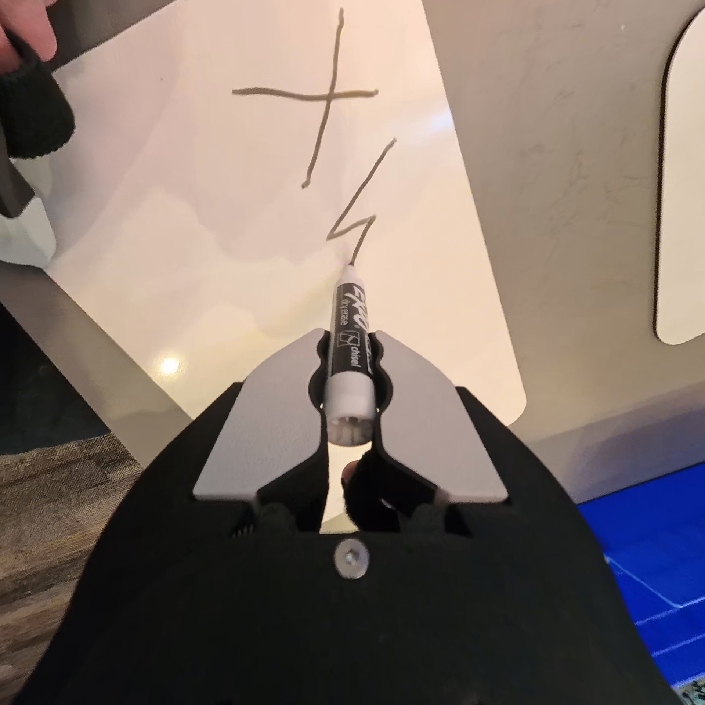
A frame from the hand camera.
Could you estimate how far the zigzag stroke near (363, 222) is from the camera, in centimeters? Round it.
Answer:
17 centimeters.
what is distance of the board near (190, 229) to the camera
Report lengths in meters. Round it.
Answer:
0.16 meters.
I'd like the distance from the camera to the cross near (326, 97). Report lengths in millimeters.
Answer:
148 millimeters.
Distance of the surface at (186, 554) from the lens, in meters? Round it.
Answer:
0.05 meters.
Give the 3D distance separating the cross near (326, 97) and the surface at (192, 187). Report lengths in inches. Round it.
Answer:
3 inches.
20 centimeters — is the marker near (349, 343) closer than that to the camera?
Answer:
Yes.
